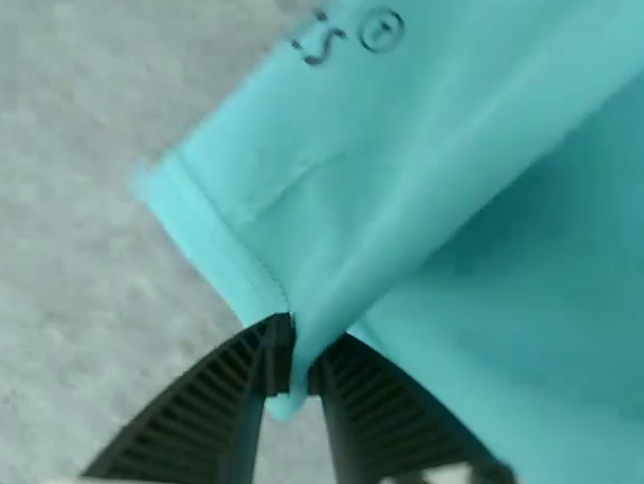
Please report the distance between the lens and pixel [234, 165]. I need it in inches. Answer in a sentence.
From where the picture was taken, pixel [234, 165] is about 6.0 inches away.
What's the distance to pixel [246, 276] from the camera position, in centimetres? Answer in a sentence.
In camera coordinates, pixel [246, 276] has a depth of 15.2 centimetres.
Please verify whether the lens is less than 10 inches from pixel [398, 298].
Yes
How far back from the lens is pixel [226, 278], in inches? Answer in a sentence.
Pixel [226, 278] is at a depth of 6.1 inches.
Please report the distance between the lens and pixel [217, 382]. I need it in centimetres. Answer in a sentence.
Pixel [217, 382] has a depth from the camera of 10.2 centimetres.
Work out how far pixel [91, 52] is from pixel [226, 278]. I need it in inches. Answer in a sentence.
The distance separating pixel [91, 52] and pixel [226, 278] is roughly 3.7 inches.
